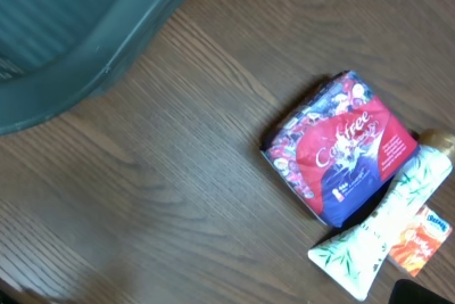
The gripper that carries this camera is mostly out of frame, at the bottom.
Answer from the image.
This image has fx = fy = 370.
the orange packet along-axis offset from the gripper tips = 28.1 centimeters.
end effector lateral offset to the tube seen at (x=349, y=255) = Right 17.6 centimeters.
the tube forward distance from tips along the gripper's axis = 25.0 centimeters.
the orange packet lateral side vs the fingertips = Right.
